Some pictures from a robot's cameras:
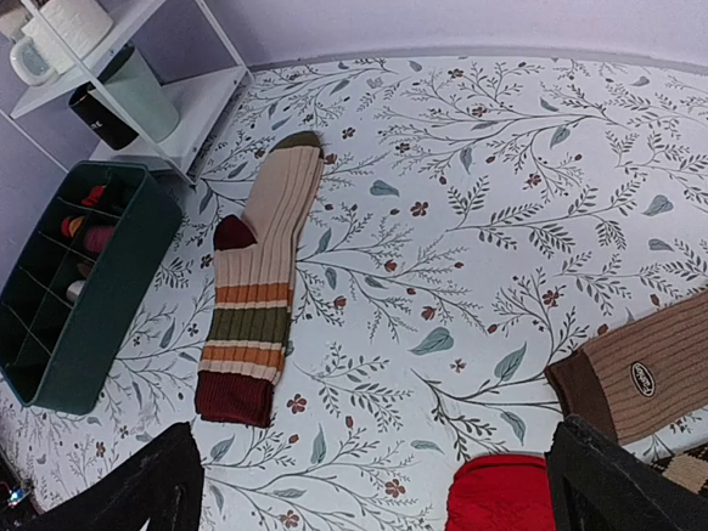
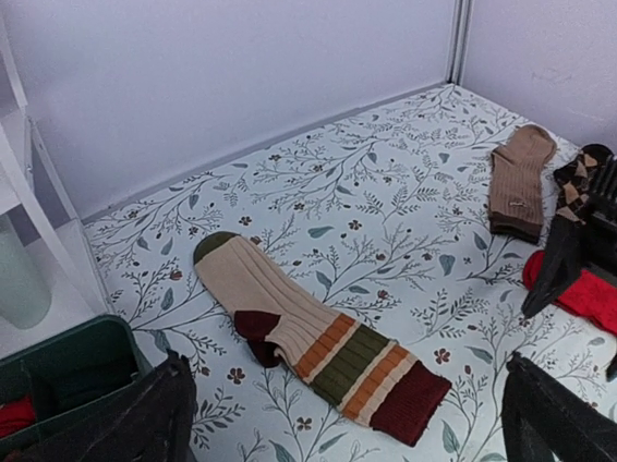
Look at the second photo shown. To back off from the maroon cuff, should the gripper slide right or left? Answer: left
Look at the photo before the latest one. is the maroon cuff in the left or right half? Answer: left
